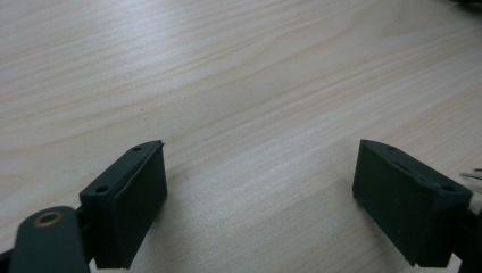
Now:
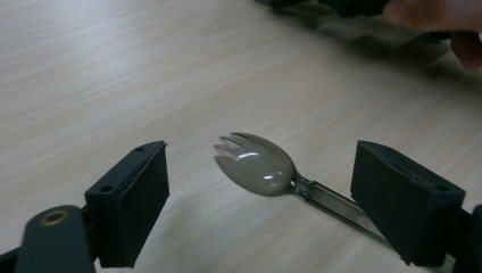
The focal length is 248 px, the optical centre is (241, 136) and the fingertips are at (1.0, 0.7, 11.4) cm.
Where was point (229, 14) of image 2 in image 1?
[408, 10]
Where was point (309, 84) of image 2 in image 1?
out of view
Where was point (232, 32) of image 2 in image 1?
[421, 33]
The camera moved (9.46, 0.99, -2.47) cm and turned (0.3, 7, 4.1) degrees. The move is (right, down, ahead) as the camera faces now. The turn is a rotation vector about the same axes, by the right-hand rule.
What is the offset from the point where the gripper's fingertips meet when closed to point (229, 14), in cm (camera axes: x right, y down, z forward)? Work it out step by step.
Match in image 1: (408, 10)
Lens distortion: small
Without the rotation = (408, 10) rotated by (-0.3, -7, -4.1) degrees = (358, 10)
Disparity in x = 358 - 229 = 129 px
Pixels from centre = 358 - 241 = 117 px
Depth = (focal length × move right - pixels from centre × move ahead) / disparity = (248 × 9.46 - 117 × (-2.47)) / 129 = (2346.08 - (-288.99)) / 129 = 2635.07 / 129 = 20.4 cm
Right of the camera = (x - centre x) × depth / focal length = (229 - 241) × 20.4 / 248 = -1.0 cm
Down from the camera = (y - centre y) × depth / focal length = (14 - 136) × 20.4 / 248 = -10.0 cm
Offset = (right, down, depth) - fingertips = (-1.0, -10.0, 20.4) - (1.0, 0.7, 11.4) = (-2.0, -10.7, 9.0) cm
Between the fingers? no
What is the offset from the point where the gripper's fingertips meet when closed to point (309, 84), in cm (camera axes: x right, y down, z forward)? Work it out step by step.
Match in image 1: out of view, so can't triangulate
Estimated depth ≈ 16.9 cm
Right of the camera = (x - centre x) × depth / focal length = (309 - 241) × 16.9 / 248 = 4.6 cm
Down from the camera = (y - centre y) × depth / focal length = (84 - 136) × 16.9 / 248 = -3.5 cm
Offset = (right, down, depth) - fingertips = (4.6, -3.5, 16.9) - (1.0, 0.7, 11.4) = (3.6, -4.2, 5.5) cm
Between the fingers? no
